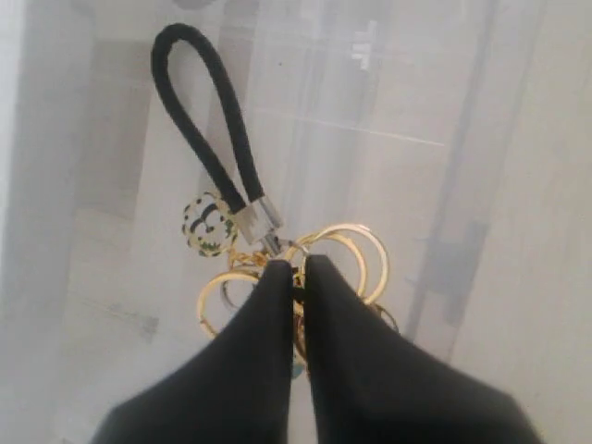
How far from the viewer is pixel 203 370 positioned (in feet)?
0.23

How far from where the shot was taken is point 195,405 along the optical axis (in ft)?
0.18

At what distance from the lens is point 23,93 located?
0.11 meters

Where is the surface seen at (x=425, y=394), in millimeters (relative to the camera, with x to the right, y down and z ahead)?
(18, 26, 61)

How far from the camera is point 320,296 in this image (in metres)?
0.10

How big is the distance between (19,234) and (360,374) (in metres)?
0.09

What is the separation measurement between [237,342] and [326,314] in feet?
0.07

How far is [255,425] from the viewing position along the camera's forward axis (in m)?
0.05

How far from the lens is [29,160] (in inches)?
4.35

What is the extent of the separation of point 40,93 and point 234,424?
93mm

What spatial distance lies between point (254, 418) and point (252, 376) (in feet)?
0.05

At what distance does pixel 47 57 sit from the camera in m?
0.11

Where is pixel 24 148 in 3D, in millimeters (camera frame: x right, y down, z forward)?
(-64, -13, 109)

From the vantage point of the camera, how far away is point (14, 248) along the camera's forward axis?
11.2 cm

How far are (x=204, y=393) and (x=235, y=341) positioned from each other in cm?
1.9

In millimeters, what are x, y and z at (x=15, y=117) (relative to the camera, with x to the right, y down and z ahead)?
(-64, -19, 106)

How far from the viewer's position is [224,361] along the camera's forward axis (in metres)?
0.07

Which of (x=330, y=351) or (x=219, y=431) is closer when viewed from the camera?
(x=219, y=431)

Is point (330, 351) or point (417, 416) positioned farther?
point (330, 351)

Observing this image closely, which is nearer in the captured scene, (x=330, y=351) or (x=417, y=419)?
(x=417, y=419)
